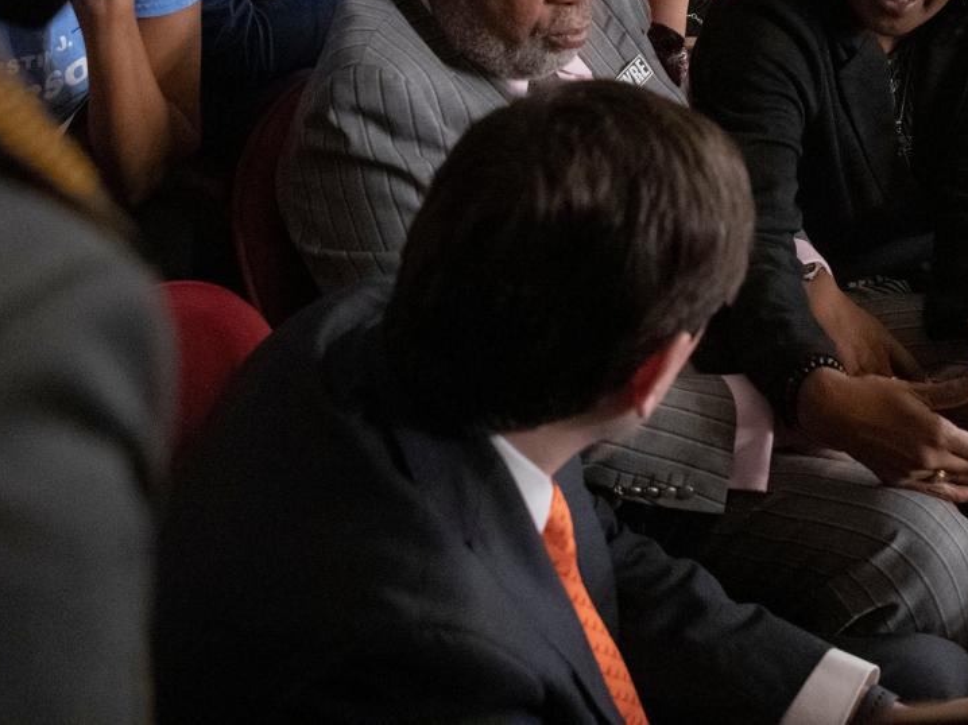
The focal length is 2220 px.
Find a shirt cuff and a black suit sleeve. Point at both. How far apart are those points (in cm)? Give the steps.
Shirt cuff: pixel (750, 434), depth ≈ 223.5 cm
Black suit sleeve: pixel (771, 146), depth ≈ 243.3 cm
Difference across the image ≈ 29.0 cm
Depth difference = 243.3 - 223.5 = 19.8 cm
Distance = √(difference across the image² + depth difference²) = √(29.0² + 19.8²) = 35.1 cm
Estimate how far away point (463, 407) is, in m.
1.665
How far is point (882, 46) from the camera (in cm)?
257.3
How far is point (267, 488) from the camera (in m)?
1.631
